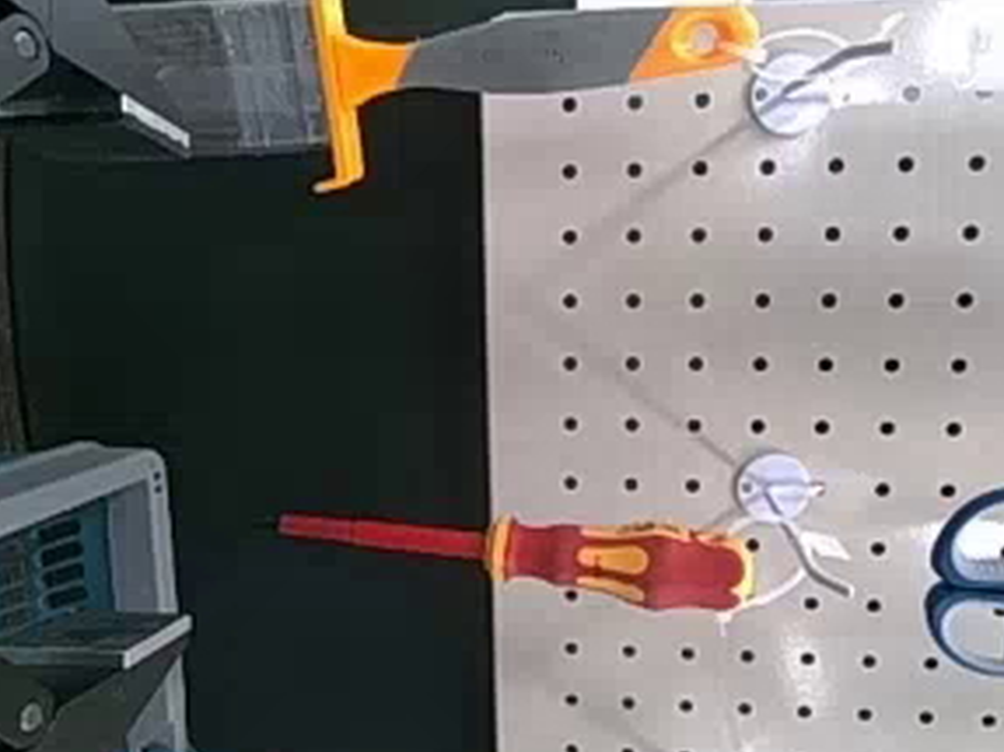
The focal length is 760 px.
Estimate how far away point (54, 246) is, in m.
0.389
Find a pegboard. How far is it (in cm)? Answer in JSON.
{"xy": [935, 295], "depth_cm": 33.3}
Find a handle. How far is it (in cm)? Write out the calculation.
Pixel: (669, 568)
Edge pixels: (487, 560), (749, 571)
Size in the image = sqrt((749 - 487)**2 + (571 - 560)**2) = 262 px
Actual size ~ 9.8 cm
Distance = focal length * actual size / size in the image = 760 * 9.8 / 262 = 28.4 cm
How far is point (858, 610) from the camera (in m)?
0.362
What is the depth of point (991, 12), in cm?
23.9
